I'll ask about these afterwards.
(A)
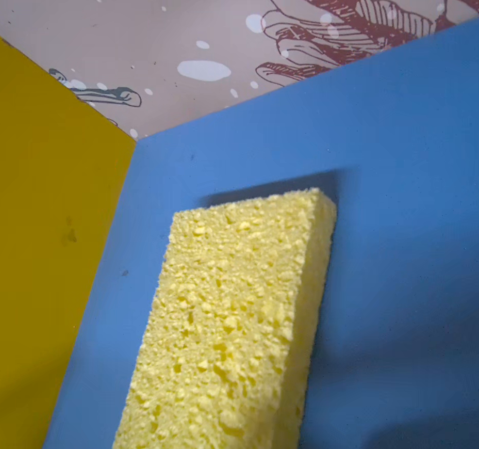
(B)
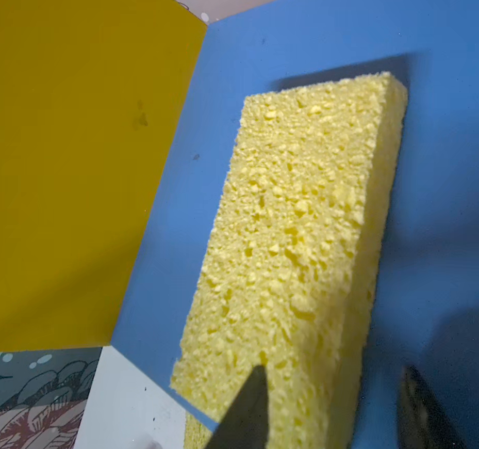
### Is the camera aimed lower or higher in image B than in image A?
Lower.

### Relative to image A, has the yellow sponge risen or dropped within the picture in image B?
Risen.

